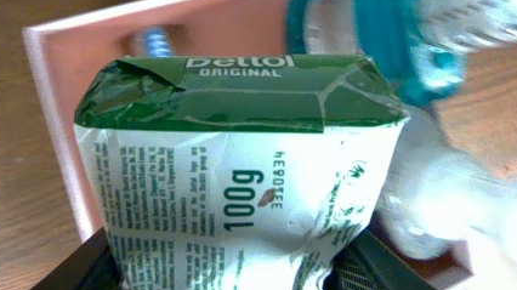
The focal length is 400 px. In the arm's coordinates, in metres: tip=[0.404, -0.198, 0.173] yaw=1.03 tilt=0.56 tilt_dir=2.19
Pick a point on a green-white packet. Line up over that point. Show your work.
Green-white packet: pixel (236, 146)
Spot straight below the gripper: (231, 227)
Error right in the image ≈ -0.008 m
Error up in the image ≈ 0.023 m
Image right, in the arm's axes = (cos(yaw), sin(yaw)) = (cos(1.03), sin(1.03)) = (0.515, 0.857)
Image up, in the arm's axes = (-sin(yaw), cos(yaw)) = (-0.857, 0.515)
Move = error right × image right + error up × image up = -0.008 × (0.515, 0.857) + 0.023 × (-0.857, 0.515) = (-0.024, 0.005) m
Goal = tip + move = (0.404, -0.198) + (-0.024, 0.005) = (0.380, -0.193) m
Distance to move = √((-0.024)² + 0.005²) = 0.025 m
Lined up already (within 0.02 m)? 0.025 ≥ 0.02, so no
